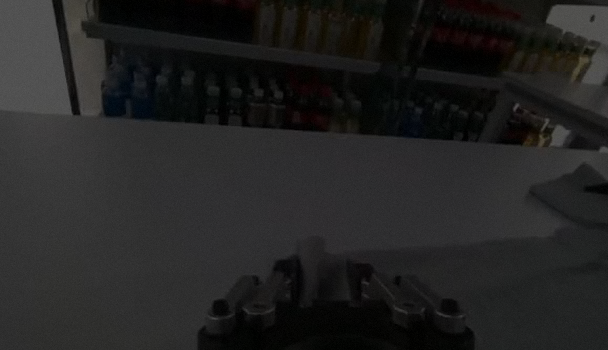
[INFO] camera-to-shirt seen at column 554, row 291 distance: 25.7 cm
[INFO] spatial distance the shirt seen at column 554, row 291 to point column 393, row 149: 22.9 cm
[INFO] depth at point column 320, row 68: 131.2 cm
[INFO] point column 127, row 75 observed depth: 110.5 cm
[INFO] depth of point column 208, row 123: 113.1 cm
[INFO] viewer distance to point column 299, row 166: 35.6 cm
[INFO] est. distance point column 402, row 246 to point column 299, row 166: 13.2 cm
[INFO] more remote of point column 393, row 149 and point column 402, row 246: point column 393, row 149
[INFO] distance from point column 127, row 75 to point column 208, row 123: 29.3 cm
